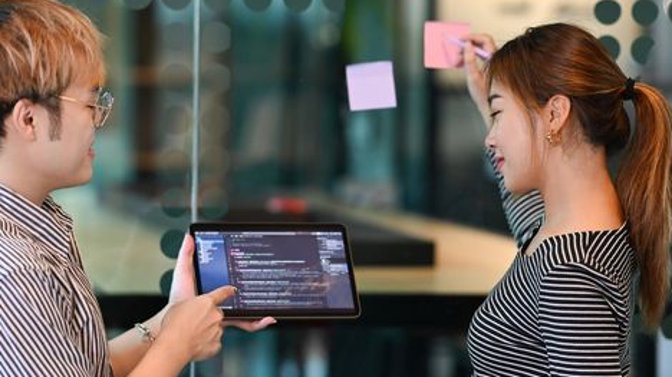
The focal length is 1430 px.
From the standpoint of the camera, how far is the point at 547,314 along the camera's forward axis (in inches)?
73.7

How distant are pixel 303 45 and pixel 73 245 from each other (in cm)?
548

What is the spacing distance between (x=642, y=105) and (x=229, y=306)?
0.66 m

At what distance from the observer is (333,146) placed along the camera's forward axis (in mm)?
7527

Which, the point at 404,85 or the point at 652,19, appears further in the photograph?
the point at 404,85

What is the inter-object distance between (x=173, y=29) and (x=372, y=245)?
76cm

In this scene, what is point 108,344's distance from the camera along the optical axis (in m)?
1.96

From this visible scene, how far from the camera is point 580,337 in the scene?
6.06 ft

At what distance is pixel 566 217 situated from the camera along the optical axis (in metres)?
1.99

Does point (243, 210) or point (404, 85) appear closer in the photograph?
point (243, 210)

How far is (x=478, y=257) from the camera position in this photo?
3.43 metres

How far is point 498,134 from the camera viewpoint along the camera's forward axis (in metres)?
2.03

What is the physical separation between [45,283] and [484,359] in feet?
2.20

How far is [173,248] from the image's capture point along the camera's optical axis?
283cm

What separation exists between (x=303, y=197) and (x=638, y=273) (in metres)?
4.59

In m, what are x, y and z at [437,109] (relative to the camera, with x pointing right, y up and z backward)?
(0.42, 0.33, -5.96)

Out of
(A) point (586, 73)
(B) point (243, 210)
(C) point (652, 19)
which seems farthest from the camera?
(B) point (243, 210)

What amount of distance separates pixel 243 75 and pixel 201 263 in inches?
214

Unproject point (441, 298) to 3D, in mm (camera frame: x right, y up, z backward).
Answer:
(218, -228, -2943)

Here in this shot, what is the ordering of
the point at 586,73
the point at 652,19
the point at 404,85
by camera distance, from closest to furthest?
the point at 586,73, the point at 652,19, the point at 404,85

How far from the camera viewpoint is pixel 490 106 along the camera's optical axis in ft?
6.84

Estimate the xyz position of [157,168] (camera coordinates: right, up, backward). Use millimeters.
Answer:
(-854, 96, -6854)

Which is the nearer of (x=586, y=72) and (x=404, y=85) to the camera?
(x=586, y=72)
